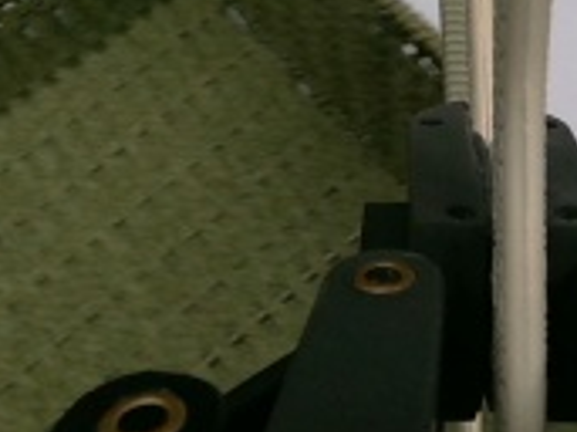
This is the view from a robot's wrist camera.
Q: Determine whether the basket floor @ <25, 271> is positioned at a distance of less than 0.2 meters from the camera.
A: Nope.
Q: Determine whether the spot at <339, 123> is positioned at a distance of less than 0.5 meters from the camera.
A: Yep.
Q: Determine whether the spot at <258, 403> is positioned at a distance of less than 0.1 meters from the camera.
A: Yep.
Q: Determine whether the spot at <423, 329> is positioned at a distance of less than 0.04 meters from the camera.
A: Nope.
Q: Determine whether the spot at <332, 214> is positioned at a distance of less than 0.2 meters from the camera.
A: Nope.
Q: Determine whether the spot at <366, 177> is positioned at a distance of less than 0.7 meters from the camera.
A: Yep.
